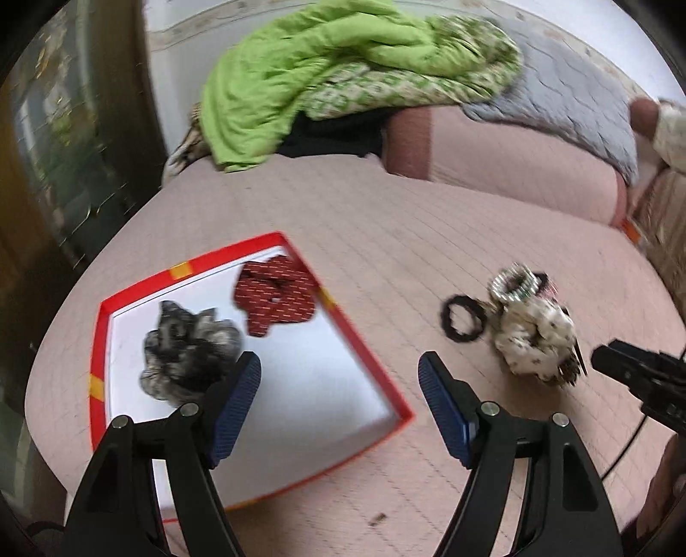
Which object, the spot at pixel x=188, y=135 or the spot at pixel x=516, y=371, has more distance to the camera?
Answer: spot at pixel x=188, y=135
how far is it the spot at pixel x=196, y=336 to the spot at pixel x=218, y=199
[millimetres] Just the number.
Answer: 344
Of the spot at pixel x=202, y=430 and the spot at pixel x=186, y=356, which is a longer way from the camera?
Answer: spot at pixel x=186, y=356
Which is nearest the camera out of the spot at pixel x=178, y=369 and the spot at pixel x=218, y=199?
Answer: spot at pixel x=178, y=369
what depth is the spot at pixel x=196, y=336 at
[millimetres] Just the number.
Answer: 193
